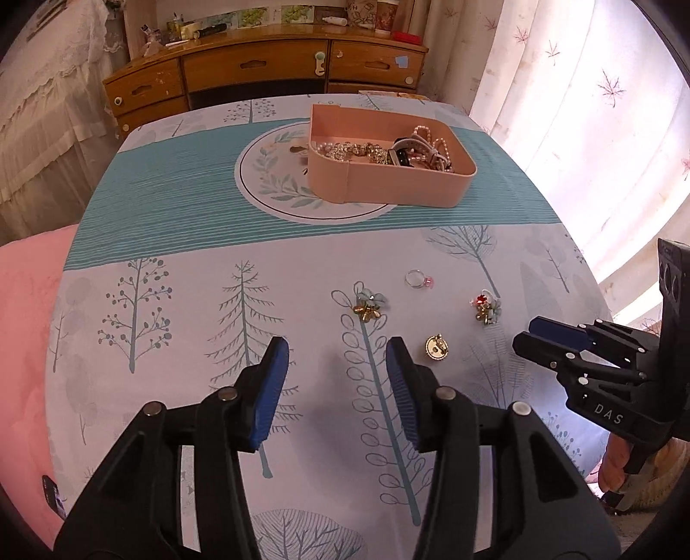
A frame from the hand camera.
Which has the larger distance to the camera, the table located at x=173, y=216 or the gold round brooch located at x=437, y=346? the table
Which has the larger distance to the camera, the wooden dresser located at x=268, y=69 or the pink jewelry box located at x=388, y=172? the wooden dresser
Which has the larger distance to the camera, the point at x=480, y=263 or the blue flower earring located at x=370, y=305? the point at x=480, y=263
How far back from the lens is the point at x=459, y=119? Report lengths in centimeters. 41.0 cm
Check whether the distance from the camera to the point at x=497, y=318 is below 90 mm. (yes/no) no
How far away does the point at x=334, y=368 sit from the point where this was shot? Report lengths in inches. 6.6 in
